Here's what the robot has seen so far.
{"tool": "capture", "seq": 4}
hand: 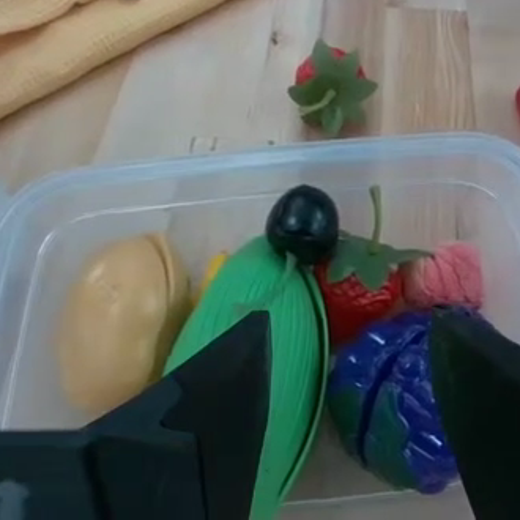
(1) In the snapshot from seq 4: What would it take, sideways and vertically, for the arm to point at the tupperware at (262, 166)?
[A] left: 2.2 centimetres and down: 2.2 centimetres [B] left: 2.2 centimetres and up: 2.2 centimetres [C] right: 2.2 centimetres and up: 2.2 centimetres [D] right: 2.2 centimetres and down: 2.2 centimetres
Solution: [B] left: 2.2 centimetres and up: 2.2 centimetres
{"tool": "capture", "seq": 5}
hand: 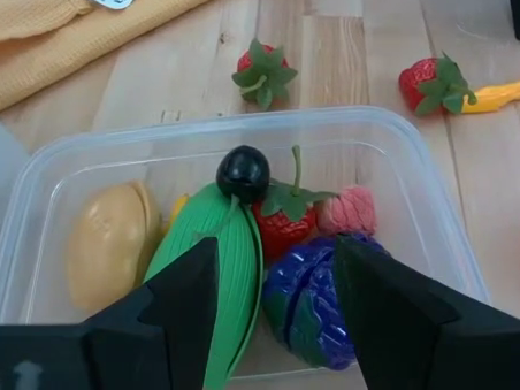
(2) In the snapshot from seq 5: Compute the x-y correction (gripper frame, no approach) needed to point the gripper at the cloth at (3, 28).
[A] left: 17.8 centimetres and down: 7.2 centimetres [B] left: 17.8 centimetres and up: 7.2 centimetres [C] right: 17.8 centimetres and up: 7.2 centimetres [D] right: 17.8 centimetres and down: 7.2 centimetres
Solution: [B] left: 17.8 centimetres and up: 7.2 centimetres
